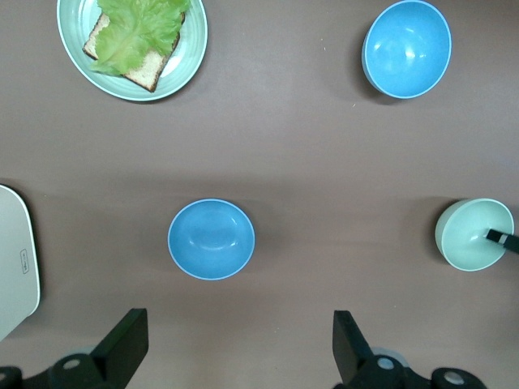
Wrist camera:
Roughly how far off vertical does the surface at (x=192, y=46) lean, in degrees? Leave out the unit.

70

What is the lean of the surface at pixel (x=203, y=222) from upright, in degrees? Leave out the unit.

86

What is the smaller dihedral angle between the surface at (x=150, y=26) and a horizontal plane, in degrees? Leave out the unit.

14

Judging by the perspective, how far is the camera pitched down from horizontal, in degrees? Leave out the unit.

76

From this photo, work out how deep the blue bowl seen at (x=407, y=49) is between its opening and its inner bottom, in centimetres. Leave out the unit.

3.7

